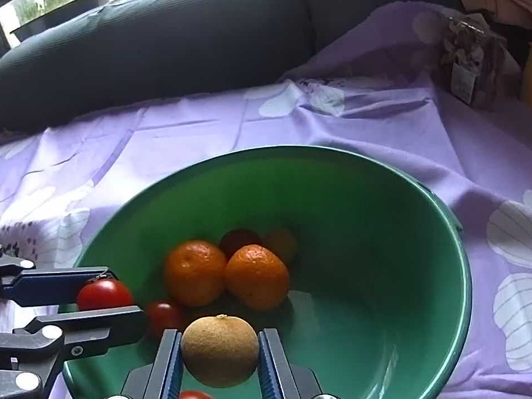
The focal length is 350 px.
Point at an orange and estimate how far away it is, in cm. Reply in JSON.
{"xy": [257, 279], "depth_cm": 20.4}
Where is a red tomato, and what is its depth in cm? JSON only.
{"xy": [105, 291], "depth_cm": 15.2}
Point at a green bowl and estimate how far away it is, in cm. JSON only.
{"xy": [376, 314], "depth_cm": 19.6}
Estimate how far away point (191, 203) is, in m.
0.243
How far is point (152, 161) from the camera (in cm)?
40.3
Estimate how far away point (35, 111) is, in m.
0.641
